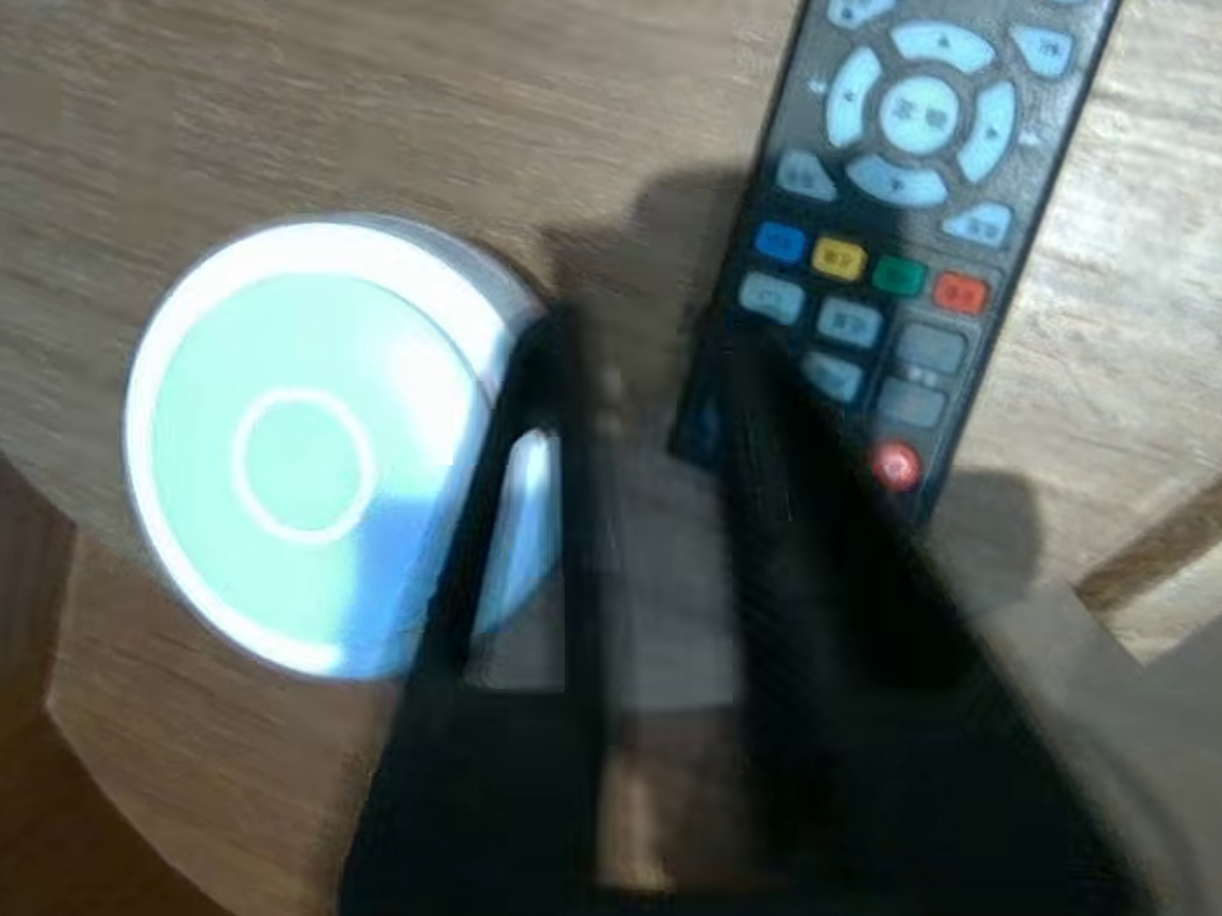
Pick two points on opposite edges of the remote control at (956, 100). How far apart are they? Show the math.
True span ≈ 4.9 cm
Endpoints: (794, 41), (1068, 142)
Apparent span = √((1068 − 794)² + (142 − 41)²) = 292 px
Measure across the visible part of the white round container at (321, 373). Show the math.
True span ≈ 8.0 cm
Endpoints: (225, 634), (380, 218)
Apparent span = √((380 − 225)² + (634 − 218)²) = 444 px
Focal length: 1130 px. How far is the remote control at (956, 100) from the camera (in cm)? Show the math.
Depth = focal length × true span ÷ apparent span = 1130 × 4.9 ÷ 292 = 19.0 cm
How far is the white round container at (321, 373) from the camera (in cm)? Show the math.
Depth = focal length × true span ÷ apparent span = 1130 × 8.0 ÷ 444 = 20.4 cm
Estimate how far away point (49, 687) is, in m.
0.409
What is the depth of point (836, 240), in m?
0.201
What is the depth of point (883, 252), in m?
0.199
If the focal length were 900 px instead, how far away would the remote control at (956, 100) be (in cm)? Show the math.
Depth = focal length × true span ÷ apparent span = 900 × 4.9 ÷ 292 = 15.1 cm
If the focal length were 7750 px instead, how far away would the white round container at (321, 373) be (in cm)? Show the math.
Depth = focal length × true span ÷ apparent span = 7750 × 8.0 ÷ 444 = 139.6 cm
